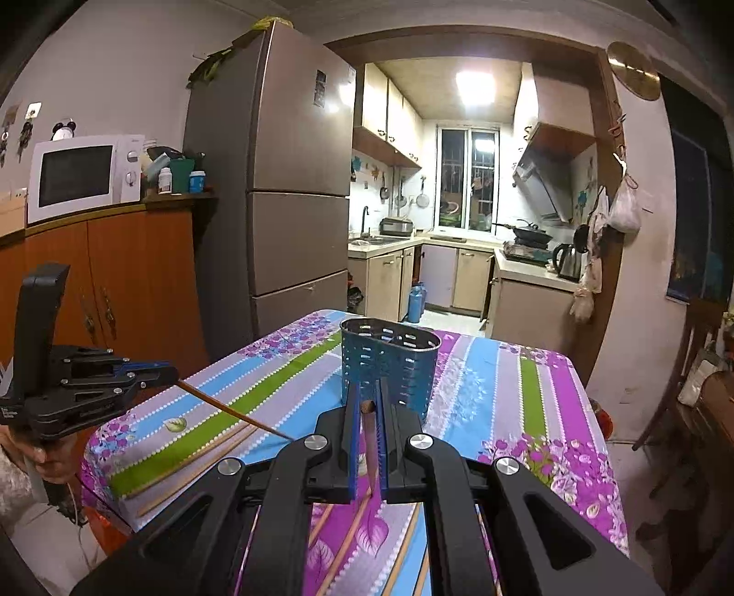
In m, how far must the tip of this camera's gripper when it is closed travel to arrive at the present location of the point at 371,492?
0.23

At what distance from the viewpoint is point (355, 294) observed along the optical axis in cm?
179.7

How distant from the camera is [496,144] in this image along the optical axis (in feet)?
8.93

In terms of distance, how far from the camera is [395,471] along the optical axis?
70mm

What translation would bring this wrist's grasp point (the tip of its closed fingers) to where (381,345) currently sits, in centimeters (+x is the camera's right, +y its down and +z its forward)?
(2.0, 0.8, 24.7)

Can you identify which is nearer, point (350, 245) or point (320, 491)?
point (320, 491)

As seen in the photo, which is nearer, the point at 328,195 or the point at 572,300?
the point at 328,195

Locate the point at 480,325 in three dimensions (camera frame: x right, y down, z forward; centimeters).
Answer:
(118.8, 13.0, 274.4)

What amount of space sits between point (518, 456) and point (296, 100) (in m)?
1.17

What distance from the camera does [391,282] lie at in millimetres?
2200

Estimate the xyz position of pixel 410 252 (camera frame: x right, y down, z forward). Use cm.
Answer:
(42.5, -56.2, 260.0)

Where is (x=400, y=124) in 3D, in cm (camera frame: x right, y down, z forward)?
(32.4, -175.5, 220.9)

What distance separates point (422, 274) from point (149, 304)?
8.881 ft

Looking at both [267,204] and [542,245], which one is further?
[542,245]

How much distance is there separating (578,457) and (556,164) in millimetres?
2101

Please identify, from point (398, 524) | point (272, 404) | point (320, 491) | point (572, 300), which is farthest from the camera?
point (572, 300)

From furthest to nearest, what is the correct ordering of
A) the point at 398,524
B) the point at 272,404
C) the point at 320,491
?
the point at 272,404 → the point at 398,524 → the point at 320,491

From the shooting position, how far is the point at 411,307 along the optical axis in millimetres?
2804

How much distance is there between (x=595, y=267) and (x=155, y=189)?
1835 millimetres

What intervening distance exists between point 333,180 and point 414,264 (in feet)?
6.34

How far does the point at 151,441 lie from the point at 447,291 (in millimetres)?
2990

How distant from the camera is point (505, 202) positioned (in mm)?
2872

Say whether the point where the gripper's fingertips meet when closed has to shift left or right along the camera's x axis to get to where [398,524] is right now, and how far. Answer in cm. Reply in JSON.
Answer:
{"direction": "right", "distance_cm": 3.5}

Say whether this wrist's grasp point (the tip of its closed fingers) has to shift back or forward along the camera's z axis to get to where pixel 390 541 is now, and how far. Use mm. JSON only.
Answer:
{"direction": "forward", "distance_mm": 94}

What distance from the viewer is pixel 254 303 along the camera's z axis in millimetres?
907

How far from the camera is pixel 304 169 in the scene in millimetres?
936

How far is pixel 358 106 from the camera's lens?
159.4 centimetres
